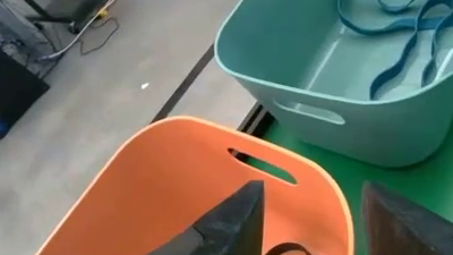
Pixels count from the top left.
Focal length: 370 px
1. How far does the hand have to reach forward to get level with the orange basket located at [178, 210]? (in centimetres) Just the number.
17.3
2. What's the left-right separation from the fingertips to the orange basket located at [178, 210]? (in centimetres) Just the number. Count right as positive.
-9.9
